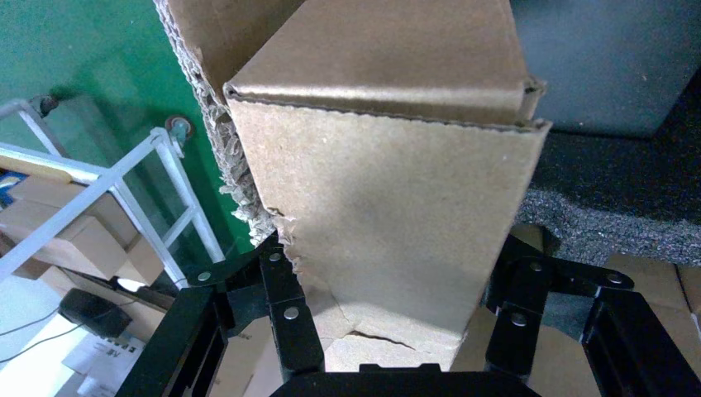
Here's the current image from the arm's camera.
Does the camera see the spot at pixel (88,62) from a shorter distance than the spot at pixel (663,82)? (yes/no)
No.

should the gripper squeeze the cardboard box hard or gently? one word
Gently

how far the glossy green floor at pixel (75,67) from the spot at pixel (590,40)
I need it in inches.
50.1

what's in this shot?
A cardboard box between the two black gripper fingers, with a green floor, a light-colored metal frame and more cardboard boxes around it.

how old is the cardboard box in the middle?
Can't tell its age from a photo.

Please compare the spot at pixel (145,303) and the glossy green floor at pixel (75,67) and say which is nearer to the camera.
glossy green floor at pixel (75,67)

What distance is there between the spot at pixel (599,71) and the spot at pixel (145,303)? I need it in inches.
55.8

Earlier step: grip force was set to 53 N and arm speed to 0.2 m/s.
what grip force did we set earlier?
53 N

